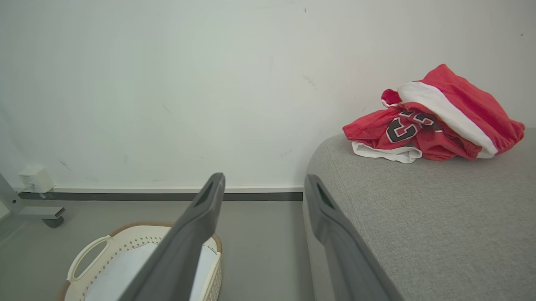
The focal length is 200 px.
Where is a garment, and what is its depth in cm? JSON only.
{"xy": [444, 116], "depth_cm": 26.5}
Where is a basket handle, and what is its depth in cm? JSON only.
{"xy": [105, 238], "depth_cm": 47.5}
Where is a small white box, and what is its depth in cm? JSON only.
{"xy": [42, 181], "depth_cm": 75.1}
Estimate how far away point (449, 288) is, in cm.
17.8
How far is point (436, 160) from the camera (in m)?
0.317
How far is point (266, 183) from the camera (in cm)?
75.3
